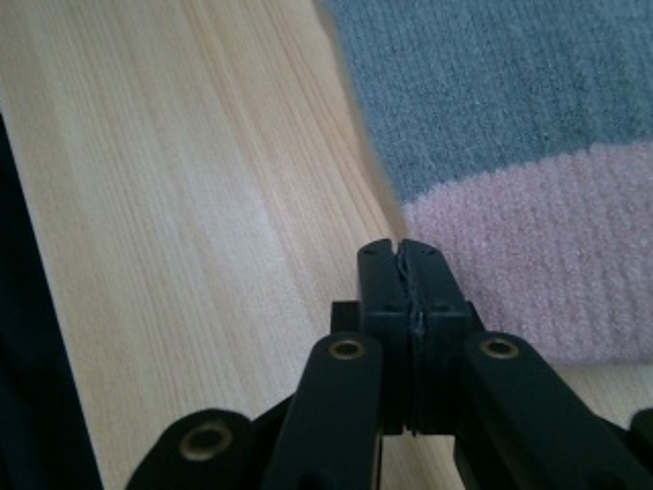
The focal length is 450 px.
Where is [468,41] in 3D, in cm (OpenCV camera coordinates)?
(4.2, -6.1, 12.9)

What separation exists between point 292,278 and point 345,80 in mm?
67

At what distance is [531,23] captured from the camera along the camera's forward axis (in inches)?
4.86

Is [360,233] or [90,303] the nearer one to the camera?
[360,233]

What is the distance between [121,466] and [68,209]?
0.089 meters

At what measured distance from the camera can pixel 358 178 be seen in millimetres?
138

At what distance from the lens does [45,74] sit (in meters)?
0.178

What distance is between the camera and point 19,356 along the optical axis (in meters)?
0.172

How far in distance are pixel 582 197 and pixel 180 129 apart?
0.129 metres

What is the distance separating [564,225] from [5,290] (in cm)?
19.6

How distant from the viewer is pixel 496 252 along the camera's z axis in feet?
0.359

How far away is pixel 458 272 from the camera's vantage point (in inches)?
4.14

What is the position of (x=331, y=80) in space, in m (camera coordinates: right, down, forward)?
(0.002, -0.054, 0.146)

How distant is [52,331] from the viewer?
169 mm

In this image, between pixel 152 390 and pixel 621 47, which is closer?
pixel 621 47

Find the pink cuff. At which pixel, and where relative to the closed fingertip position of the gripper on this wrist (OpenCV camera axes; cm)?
[588,268], offset (4.5, -0.1, -1.2)

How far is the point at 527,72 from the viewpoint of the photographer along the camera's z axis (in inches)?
4.72

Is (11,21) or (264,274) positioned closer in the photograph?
(264,274)
